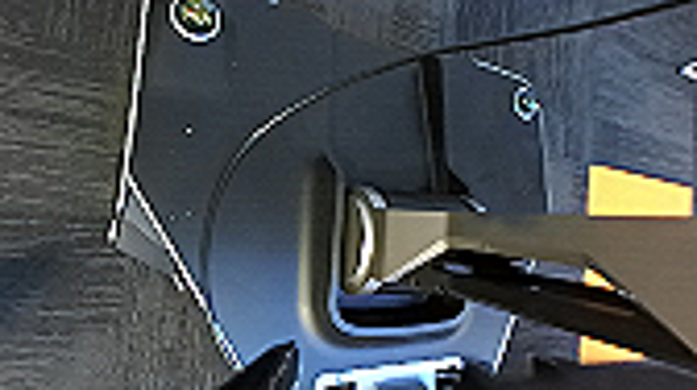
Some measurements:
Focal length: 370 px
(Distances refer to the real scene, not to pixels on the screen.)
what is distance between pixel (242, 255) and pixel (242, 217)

approx. 4.2 cm

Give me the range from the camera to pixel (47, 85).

approx. 58.7 cm

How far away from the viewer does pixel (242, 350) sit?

approx. 40.0 cm

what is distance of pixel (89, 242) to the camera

approx. 61.2 cm

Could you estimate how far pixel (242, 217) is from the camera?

approx. 41.7 cm

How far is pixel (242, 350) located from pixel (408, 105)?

approx. 42.7 cm

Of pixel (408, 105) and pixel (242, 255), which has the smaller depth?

pixel (242, 255)

